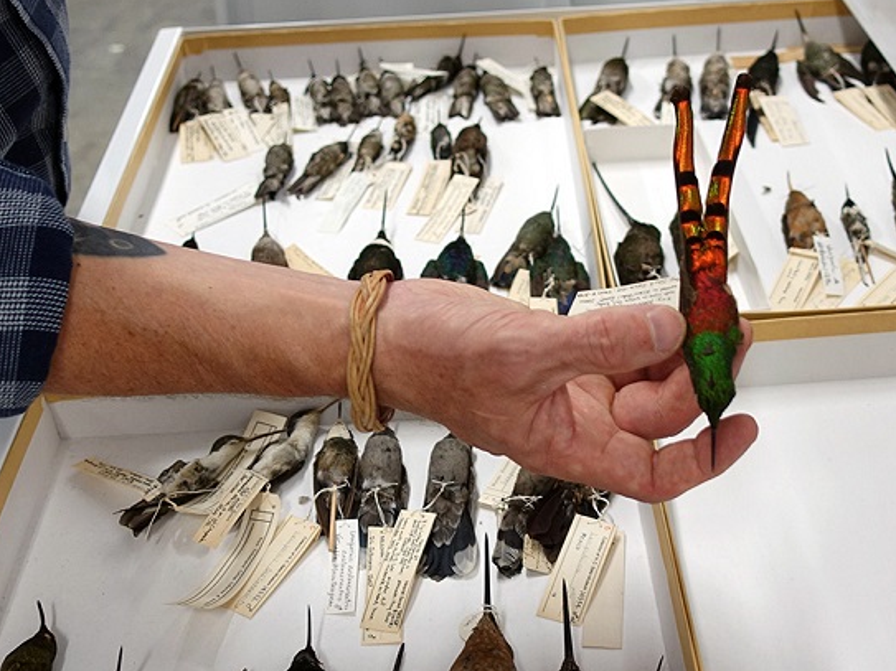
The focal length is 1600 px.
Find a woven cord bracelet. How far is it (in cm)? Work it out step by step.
Position in the image: (365, 353)
Edges: (363, 431), (372, 271)
Size in pixels = sqrt((372 - 363)**2 + (431 - 271)**2) = 160 px
Real size ~ 6.9 cm
Distance = focal length * real size / size in pixels = 1600 * 6.9 / 160 = 69.0 cm
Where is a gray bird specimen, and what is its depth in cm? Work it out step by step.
Position in the image: (449, 511)
Edges: (449, 576), (451, 434)
Size in pixels = sqrt((451 - 449)**2 + (576 - 434)**2) = 142 px
Real size ~ 7.7 cm
Distance = focal length * real size / size in pixels = 1600 * 7.7 / 142 = 86.8 cm
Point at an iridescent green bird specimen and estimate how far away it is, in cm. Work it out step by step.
Position in the image: (708, 256)
Edges: (712, 464), (738, 78)
Size in pixels = sqrt((738 - 712)**2 + (464 - 78)**2) = 387 px
Real size ~ 16.5 cm
Distance = focal length * real size / size in pixels = 1600 * 16.5 / 387 = 68.2 cm
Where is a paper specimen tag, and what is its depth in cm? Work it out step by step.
Position in the image: (398, 572)
Edges: (377, 630), (419, 511)
Size in pixels = sqrt((419 - 377)**2 + (630 - 511)**2) = 126 px
Real size ~ 6.6 cm
Distance = focal length * real size / size in pixels = 1600 * 6.6 / 126 = 83.8 cm
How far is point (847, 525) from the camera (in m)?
0.85
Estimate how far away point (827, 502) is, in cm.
86.5
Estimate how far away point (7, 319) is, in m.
0.65
